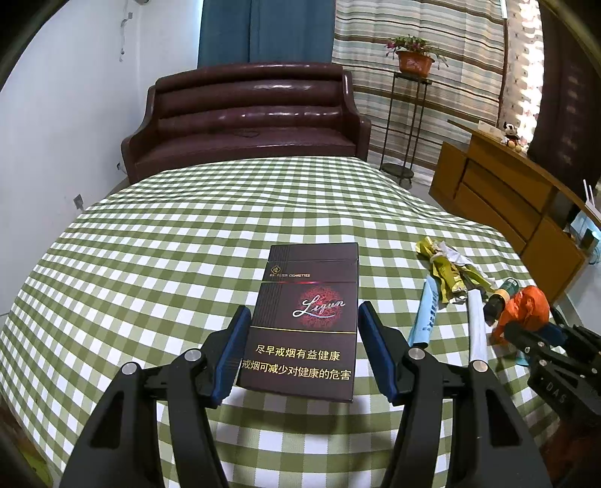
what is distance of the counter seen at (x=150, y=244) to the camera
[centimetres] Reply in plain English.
Maybe 23.2 cm.

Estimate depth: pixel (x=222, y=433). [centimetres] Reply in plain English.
Roughly 10.5 cm.

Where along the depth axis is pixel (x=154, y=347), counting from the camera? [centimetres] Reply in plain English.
Estimated at 14.3 cm.

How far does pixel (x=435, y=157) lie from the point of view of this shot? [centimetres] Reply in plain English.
I'd say 158.6 cm.

